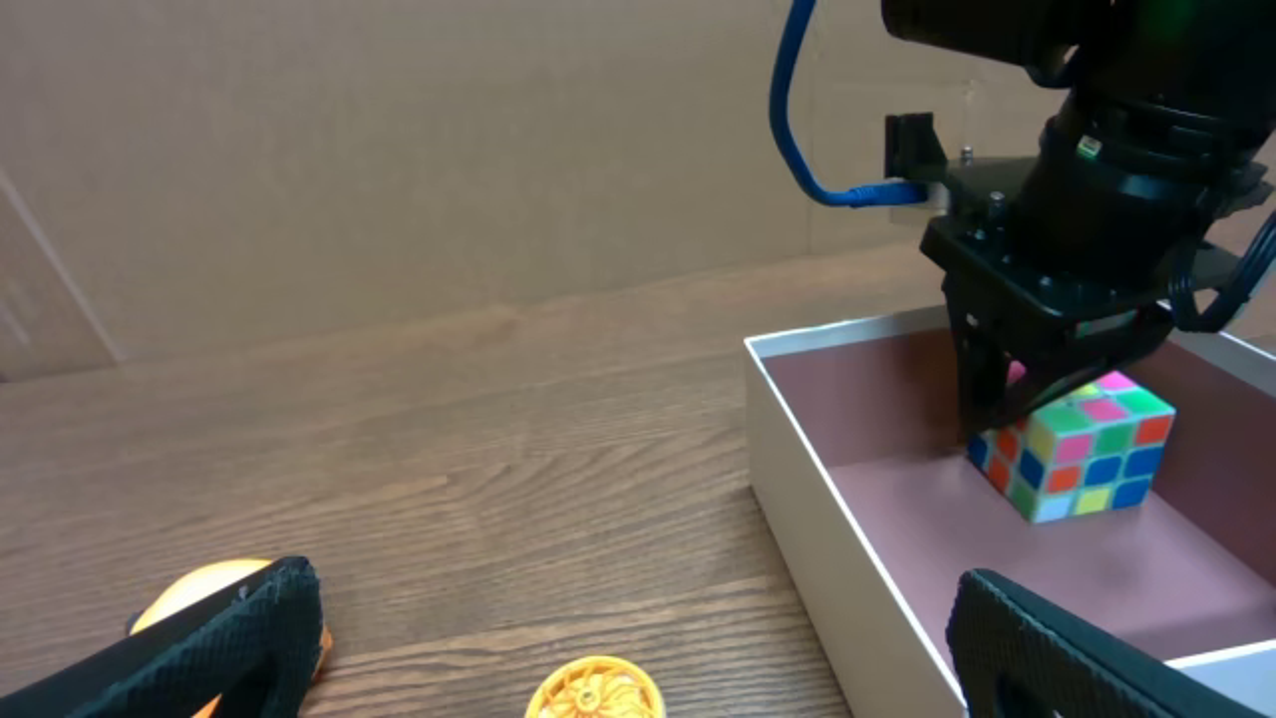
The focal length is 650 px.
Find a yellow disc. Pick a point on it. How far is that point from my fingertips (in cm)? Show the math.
Where the fingertips would meet: at (633, 591), depth ~ 9.5 cm
Yellow disc: at (601, 687), depth ~ 23.9 cm
Forward = object depth - fingertip depth = 23.9 - 9.5 = 14.4 cm
Right of the fingertips ~ -1.4 cm
Down from the fingertips ~ 8.7 cm
Distance = sqrt(forward**2 + right**2 + down**2) = sqrt(14.4**2 + (-1.4)**2 + 8.7**2) = 16.9 cm
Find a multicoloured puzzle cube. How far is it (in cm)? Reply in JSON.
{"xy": [1069, 461], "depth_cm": 28.8}
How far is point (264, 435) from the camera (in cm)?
46.4
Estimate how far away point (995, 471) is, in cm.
32.7
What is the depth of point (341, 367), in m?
0.543
